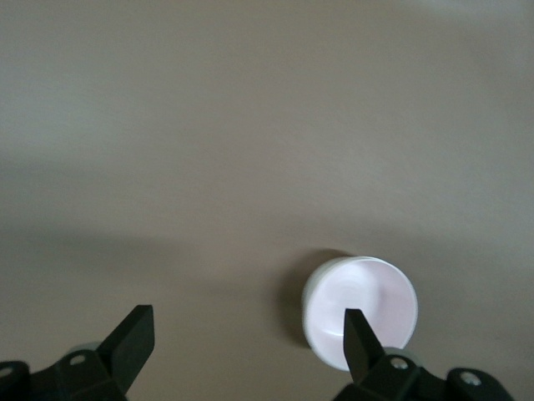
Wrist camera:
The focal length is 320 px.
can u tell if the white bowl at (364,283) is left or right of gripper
Confirmed: right.
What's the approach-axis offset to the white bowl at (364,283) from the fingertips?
Close to 192 mm.
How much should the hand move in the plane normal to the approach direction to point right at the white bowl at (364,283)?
The gripper should go 115 mm to the right and 43 mm down.
